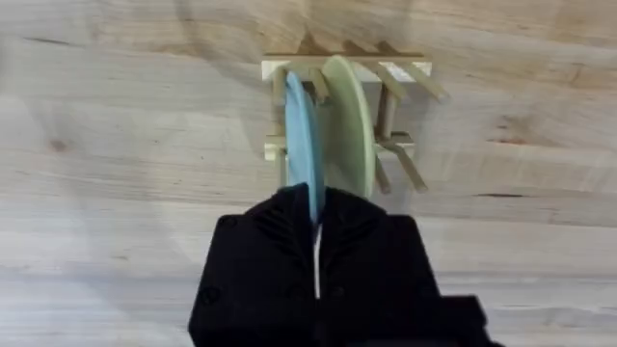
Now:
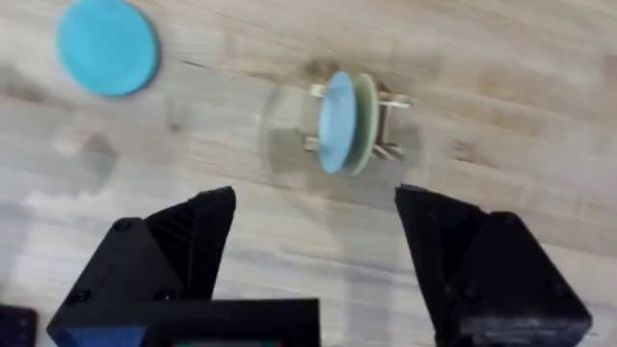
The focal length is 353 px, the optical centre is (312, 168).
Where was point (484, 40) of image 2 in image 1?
out of view
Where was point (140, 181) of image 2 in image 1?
[39, 218]
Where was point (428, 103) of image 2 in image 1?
[462, 64]
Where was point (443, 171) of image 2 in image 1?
[477, 159]
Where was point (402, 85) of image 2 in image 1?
[419, 38]
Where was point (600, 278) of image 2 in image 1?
out of view
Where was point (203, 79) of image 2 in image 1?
[74, 66]
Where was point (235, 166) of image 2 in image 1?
[168, 185]
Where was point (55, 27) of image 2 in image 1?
out of view
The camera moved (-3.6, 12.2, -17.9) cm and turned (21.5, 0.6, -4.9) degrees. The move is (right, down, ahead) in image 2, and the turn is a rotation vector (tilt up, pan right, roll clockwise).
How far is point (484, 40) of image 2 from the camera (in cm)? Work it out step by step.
Match in image 1: out of view, so can't triangulate
Depth by eye ≈ 45.6 cm
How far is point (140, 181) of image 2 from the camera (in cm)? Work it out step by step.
Match in image 1: (39, 218)
Lens distortion: small
Corrected for the turn = (39, 218) rotated by (-21.5, -0.6, 4.9) degrees = (-11, 340)
Shift in y = 340 - 181 = 159 px
Pixels from centre = 340 - 168 = 172 px
Depth = (focal length · move down - pixels from centre · move ahead) / shift = (353 · 12.2 - 172 · (-17.9)) / 159 = (4306.6 - (-3078.8)) / 159 = 7385.4 / 159 = 46.4 cm
